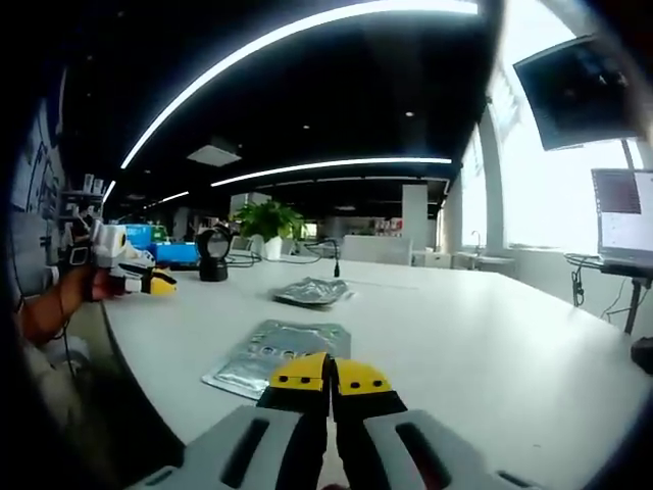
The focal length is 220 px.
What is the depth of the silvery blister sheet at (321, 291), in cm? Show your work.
Actual size ≈ 15.3 cm
Edges: (273, 291), (349, 291)
Size in the image = 349 − 273 = 76 px
Depth = focal length × actual size ÷ size in the image = 220 × 15.3 ÷ 76 = 44.3 cm
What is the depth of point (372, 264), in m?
1.04
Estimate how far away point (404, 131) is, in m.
2.98
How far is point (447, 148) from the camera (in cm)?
327.8
